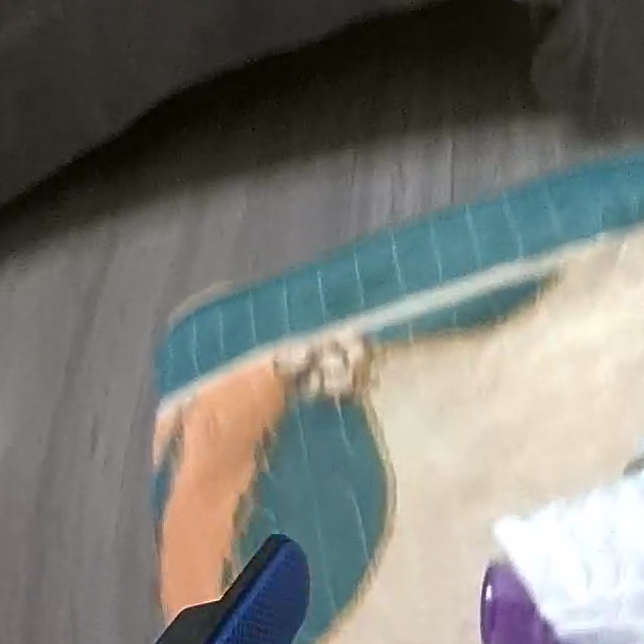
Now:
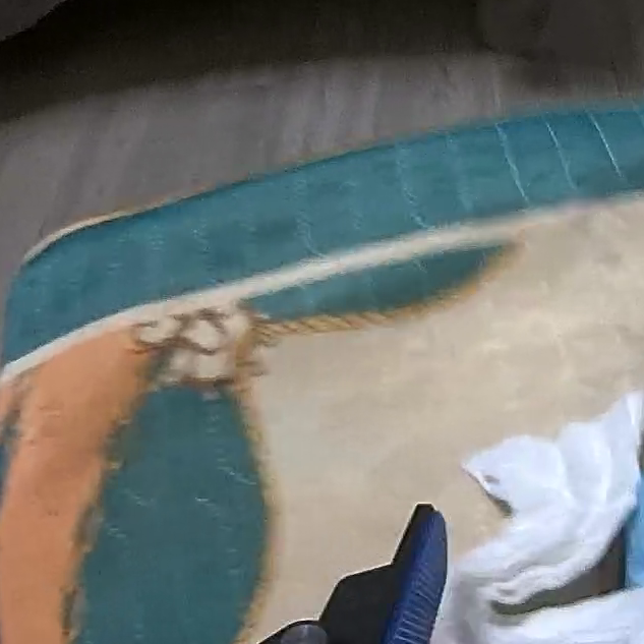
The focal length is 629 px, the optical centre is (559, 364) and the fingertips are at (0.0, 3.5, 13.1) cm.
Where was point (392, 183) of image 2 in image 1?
[464, 238]
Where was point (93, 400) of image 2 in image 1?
[245, 416]
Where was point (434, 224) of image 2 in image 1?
[499, 263]
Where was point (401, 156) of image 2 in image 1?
[469, 217]
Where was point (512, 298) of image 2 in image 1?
[562, 311]
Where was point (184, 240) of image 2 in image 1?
[303, 294]
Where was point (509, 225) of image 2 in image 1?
[556, 257]
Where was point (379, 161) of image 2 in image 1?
[453, 223]
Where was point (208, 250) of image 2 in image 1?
[324, 299]
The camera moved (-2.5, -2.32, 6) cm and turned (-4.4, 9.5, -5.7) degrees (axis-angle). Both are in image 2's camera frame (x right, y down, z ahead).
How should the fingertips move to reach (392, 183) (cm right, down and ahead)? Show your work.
Same point in image 1: (464, 238)
Lens distortion: too large to triangulate
Depth ≈ 21.1 cm
Right of the camera ≈ -5.9 cm
Down from the camera ≈ -6.4 cm
Offset = (right, down, depth) − fingertips = (-5.9, -6.4, 21.1) − (0.0, 3.5, 13.1) = (-5.9, -9.9, 8.0) cm
Between the fingers? no
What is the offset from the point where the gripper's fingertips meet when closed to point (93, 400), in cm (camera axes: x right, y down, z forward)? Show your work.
Same point in image 1: (245, 416)
Lens distortion: too large to triangulate
Depth ≈ 16.9 cm
Right of the camera ≈ -15.8 cm
Down from the camera ≈ 1.2 cm
Offset = (right, down, depth) − fingertips = (-15.8, 1.2, 16.9) − (0.0, 3.5, 13.1) = (-15.8, -2.3, 3.8) cm
Between the fingers? no
